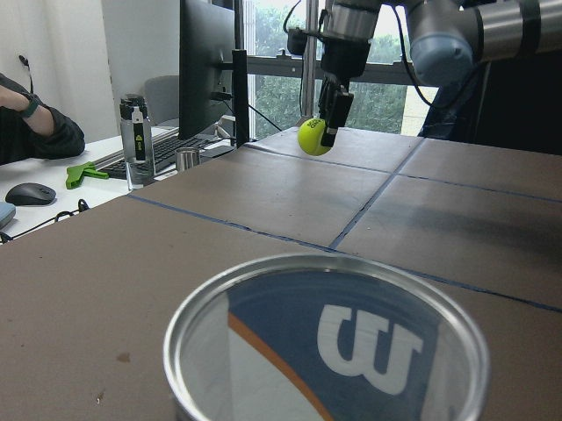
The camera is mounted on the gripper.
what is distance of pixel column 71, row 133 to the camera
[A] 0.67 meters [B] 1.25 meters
[B] 1.25 meters
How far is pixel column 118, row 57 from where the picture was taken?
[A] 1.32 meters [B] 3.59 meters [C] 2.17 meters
[C] 2.17 meters
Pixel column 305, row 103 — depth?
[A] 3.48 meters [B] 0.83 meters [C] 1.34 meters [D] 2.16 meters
[C] 1.34 meters
